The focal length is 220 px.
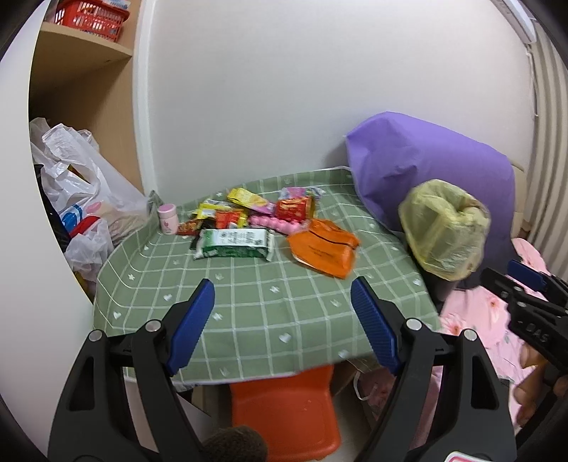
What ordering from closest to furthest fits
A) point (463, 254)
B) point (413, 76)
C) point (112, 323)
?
1. point (112, 323)
2. point (463, 254)
3. point (413, 76)

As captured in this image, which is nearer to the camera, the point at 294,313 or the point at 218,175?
the point at 294,313

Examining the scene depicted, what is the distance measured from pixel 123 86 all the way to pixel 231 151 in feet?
1.17

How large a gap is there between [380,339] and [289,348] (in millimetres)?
269

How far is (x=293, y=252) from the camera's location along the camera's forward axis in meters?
0.43

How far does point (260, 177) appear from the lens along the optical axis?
1.953 ft

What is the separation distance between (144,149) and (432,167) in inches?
31.37

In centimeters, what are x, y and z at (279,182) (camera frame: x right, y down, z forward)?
(-0.9, -12.6, 58.9)

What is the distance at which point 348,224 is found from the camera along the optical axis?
506mm

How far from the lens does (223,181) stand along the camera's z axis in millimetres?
580

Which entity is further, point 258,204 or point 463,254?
point 258,204

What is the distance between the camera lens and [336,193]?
589 mm

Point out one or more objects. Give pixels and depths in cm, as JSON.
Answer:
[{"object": "small pink bottle", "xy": [168, 219], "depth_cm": 48.9}, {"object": "yellow bag", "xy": [444, 236], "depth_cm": 33.7}, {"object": "green checked cloth", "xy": [270, 313], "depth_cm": 32.4}, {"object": "orange stool", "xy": [284, 412], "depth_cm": 53.2}, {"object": "pink strip", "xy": [273, 224], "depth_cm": 52.5}, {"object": "orange bag", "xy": [321, 251], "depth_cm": 43.4}]

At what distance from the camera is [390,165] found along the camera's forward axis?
535mm

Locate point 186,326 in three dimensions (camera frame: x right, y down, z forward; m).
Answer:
(-0.039, 0.039, 0.076)

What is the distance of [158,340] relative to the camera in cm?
6.4

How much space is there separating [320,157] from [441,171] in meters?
0.39

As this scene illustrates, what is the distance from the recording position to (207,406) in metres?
0.71
